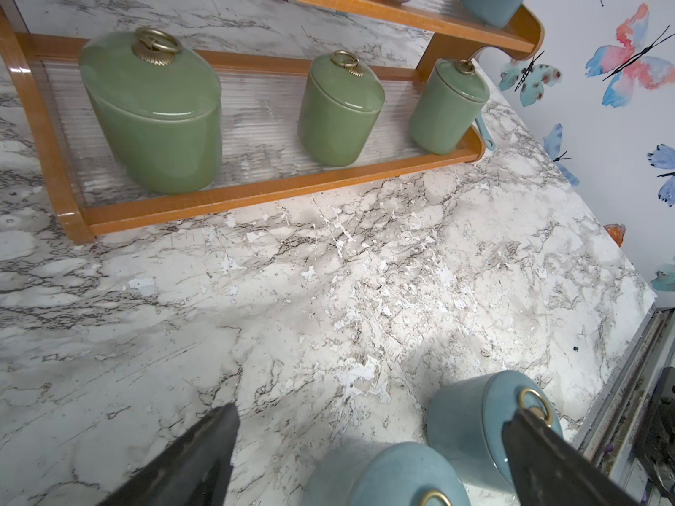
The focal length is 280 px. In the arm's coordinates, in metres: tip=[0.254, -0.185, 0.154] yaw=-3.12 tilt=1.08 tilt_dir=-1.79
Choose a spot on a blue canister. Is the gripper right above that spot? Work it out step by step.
Blue canister: at (368, 473)
Where the gripper would land: (289, 435)
Error right in the picture ≈ 0.025 m
Error up in the picture ≈ -0.018 m
Picture right, in the arm's axes = (cos(yaw), sin(yaw)) = (cos(-3.12), sin(-3.12)) = (-1.000, -0.022)
Picture up, in the arm's axes = (-sin(yaw), cos(yaw)) = (0.022, -1.000)
Move = error right · picture right + error up · picture up = 0.025 · (-1.000, -0.022) + (-0.018) · (0.022, -1.000) = (-0.025, 0.017) m
New position = tip + move = (0.254, -0.185) + (-0.025, 0.017) = (0.229, -0.168) m
Length of the move = √((-0.025)² + 0.017²) = 0.030 m
Lined up (within 0.02 m)? 0.030 ≥ 0.02, so no
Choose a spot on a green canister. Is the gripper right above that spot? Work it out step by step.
Green canister: at (152, 85)
Where the gripper would land: (289, 435)
Error right in the picture ≈ -0.125 m
Error up in the picture ≈ 0.163 m
Picture right, in the arm's axes = (cos(yaw), sin(yaw)) = (cos(-3.12), sin(-3.12)) = (-1.000, -0.022)
Picture up, in the arm's axes = (-sin(yaw), cos(yaw)) = (0.022, -1.000)
Move = error right · picture right + error up · picture up = -0.125 · (-1.000, -0.022) + 0.163 · (0.022, -1.000) = (0.129, -0.160) m
New position = tip + move = (0.254, -0.185) + (0.129, -0.160) = (0.383, -0.345) m
Length of the move = √(0.129² + (-0.160)²) = 0.206 m
Lined up (within 0.02 m)? 0.206 ≥ 0.02, so no
